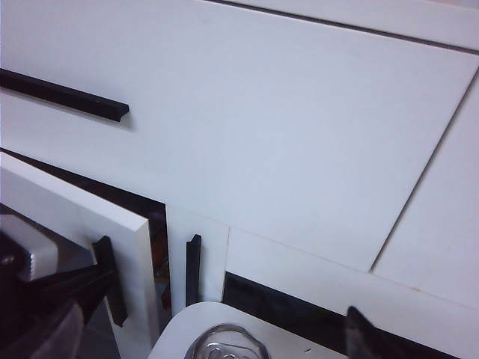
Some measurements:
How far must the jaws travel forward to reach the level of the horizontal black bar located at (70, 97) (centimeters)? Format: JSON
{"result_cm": 20.3}
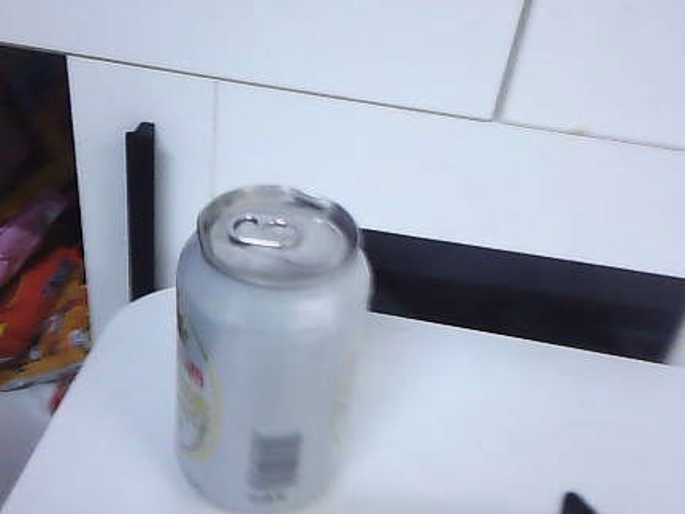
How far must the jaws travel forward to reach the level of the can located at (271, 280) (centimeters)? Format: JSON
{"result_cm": 11.1}
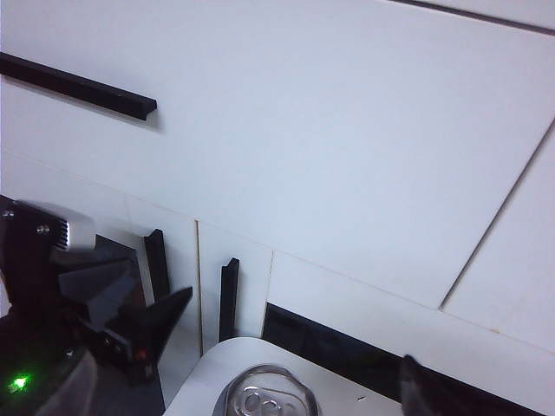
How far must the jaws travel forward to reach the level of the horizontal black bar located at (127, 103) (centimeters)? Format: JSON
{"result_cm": 19.1}
